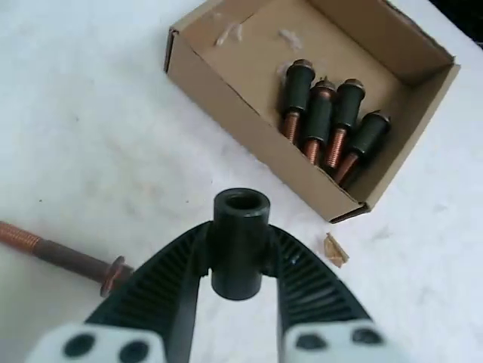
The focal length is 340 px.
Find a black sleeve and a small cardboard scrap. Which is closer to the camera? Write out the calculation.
Black sleeve: pixel (240, 242), depth ≈ 11.8 cm
Small cardboard scrap: pixel (333, 250), depth ≈ 22.7 cm
Compare the depths: 11.8 < 22.7
Closer: black sleeve
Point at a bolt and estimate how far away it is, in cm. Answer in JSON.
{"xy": [64, 258], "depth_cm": 17.5}
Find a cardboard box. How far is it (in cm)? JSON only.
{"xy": [249, 125], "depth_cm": 22.4}
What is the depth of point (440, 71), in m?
0.290
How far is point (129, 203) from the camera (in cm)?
20.0
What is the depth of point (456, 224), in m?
0.270
